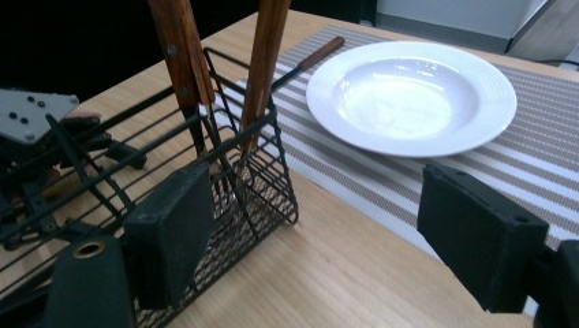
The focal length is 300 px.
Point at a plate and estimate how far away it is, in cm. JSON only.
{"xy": [413, 99], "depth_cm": 35.2}
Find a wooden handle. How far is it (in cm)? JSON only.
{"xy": [264, 44], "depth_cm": 13.8}
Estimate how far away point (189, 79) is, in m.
0.20
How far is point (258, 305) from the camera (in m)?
0.22
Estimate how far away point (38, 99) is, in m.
0.23
